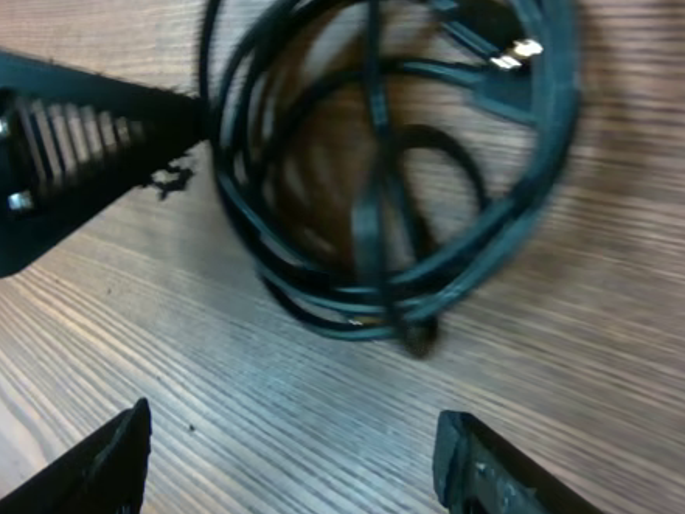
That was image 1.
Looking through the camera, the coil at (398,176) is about 0.169 metres away.
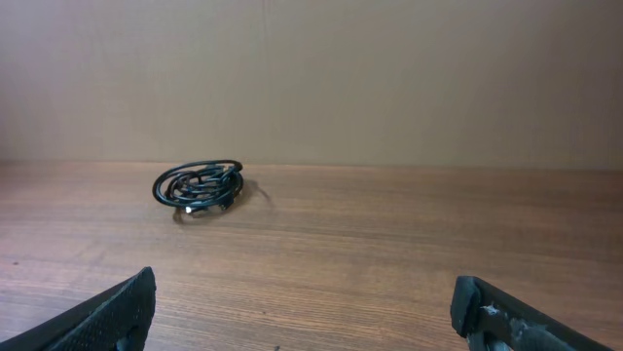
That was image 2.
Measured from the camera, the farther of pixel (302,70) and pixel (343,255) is pixel (302,70).
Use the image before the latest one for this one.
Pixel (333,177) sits 0.184 metres from the camera.
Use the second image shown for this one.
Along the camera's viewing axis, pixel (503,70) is 0.517 metres out.
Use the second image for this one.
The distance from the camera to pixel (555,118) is 0.532 metres.
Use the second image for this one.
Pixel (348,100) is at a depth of 0.585 metres.
